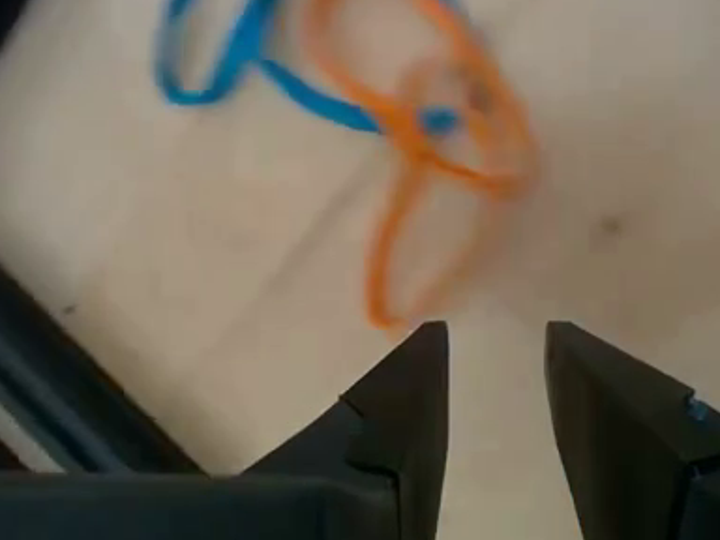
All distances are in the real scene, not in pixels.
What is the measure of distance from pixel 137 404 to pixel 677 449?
18.1cm

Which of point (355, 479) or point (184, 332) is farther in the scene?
point (184, 332)

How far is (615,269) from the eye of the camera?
14.7 cm

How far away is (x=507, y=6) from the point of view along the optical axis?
5.68 inches

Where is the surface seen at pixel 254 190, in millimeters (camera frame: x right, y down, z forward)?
(-29, -23, 177)

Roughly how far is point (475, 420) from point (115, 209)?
0.409 ft

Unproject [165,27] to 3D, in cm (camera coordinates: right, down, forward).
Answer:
(-5.3, -6.8, 17.6)

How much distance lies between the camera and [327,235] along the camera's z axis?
0.172 meters

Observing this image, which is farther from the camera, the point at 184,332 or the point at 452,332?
the point at 184,332

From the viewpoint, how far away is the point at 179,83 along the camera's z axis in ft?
0.584

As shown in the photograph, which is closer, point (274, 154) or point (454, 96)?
point (454, 96)

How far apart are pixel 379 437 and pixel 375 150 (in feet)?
0.357

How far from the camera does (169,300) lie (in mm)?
195

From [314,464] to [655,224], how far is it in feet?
0.380

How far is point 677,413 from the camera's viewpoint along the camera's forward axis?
0.067 meters

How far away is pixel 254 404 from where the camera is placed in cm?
19.2

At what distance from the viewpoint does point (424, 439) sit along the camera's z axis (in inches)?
2.82

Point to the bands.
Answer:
(400, 117)
